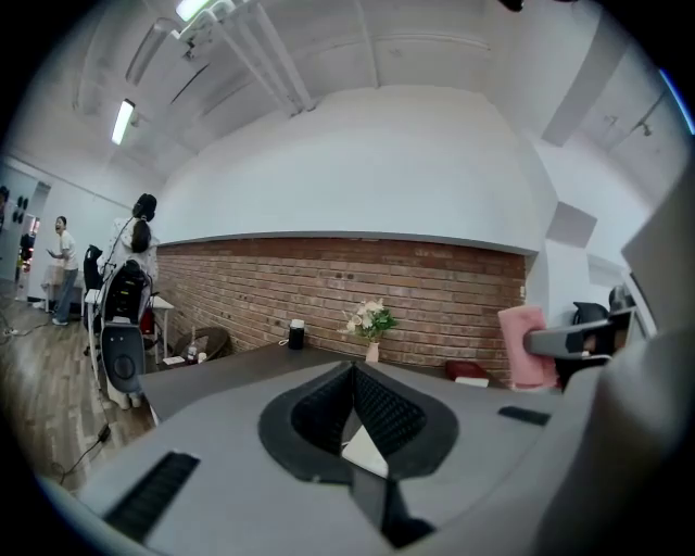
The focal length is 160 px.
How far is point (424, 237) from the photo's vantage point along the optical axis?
0.789m

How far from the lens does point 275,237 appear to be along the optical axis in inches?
42.46

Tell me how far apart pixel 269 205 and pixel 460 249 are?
1.273 meters

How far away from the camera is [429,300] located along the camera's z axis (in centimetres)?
84.0

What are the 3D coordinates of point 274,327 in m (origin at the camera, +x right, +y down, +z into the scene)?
(-0.517, 0.332, 1.040)

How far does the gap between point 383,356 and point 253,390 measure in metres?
0.904

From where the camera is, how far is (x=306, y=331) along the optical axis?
97.8 centimetres

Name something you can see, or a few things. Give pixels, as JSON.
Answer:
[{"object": "person", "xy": [70, 250]}]

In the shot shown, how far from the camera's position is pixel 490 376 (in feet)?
1.991

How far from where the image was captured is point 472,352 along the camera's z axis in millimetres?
734

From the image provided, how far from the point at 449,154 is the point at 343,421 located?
1267 mm

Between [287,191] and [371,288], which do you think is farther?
[287,191]

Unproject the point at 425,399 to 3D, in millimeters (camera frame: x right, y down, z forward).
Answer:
(33, 53, 59)

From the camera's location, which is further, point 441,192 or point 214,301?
point 214,301

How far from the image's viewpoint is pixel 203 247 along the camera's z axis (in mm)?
1413

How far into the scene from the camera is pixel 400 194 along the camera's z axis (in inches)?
32.20

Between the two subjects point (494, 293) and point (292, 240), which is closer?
point (494, 293)

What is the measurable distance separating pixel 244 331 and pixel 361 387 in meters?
1.333
